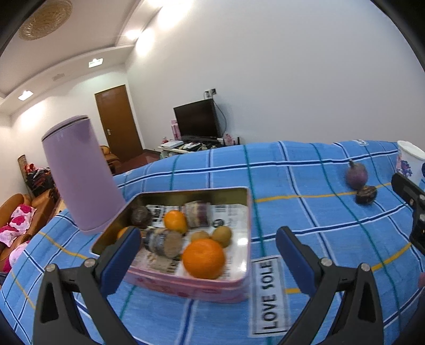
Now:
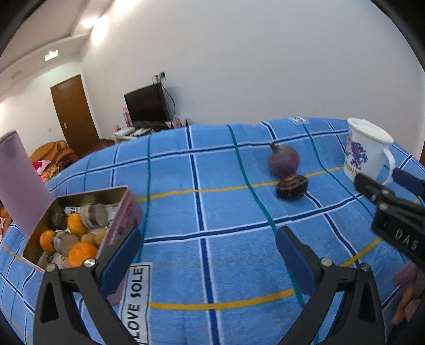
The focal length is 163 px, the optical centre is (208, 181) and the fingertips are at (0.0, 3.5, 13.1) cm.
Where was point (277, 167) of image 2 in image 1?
[355, 180]
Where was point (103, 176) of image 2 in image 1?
[198, 178]
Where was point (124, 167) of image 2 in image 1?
[222, 171]
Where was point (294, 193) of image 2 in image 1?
[369, 200]
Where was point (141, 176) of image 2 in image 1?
[242, 181]
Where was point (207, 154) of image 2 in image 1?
[300, 166]
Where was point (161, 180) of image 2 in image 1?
[262, 186]
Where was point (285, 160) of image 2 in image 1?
[360, 174]
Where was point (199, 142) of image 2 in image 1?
[293, 156]
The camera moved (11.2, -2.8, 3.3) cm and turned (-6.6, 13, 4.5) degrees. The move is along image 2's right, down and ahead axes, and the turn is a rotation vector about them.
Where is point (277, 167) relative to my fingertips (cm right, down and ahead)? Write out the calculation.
In image 1: (355, 180)
Lens distortion: too large to triangulate
Depth by eye: about 23.4 cm
Right of the camera: about 10.6 cm
Down from the camera: about -2.2 cm
From the fingertips = (right, down, depth) - fingertips = (10.6, -2.2, 23.4) - (0.0, 3.5, 13.1) = (10.6, -5.7, 10.3) cm
Would closing now pinch that exact spot? no
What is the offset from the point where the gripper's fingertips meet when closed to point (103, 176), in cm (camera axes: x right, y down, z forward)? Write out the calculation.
In image 1: (198, 178)
Lens distortion: too large to triangulate
Depth by eye: about 27.6 cm
Right of the camera: about -20.8 cm
Down from the camera: about -1.0 cm
From the fingertips = (right, down, depth) - fingertips = (-20.8, -1.0, 27.6) - (0.0, 3.5, 13.1) = (-20.8, -4.5, 14.5) cm
Would closing now pinch that exact spot? no
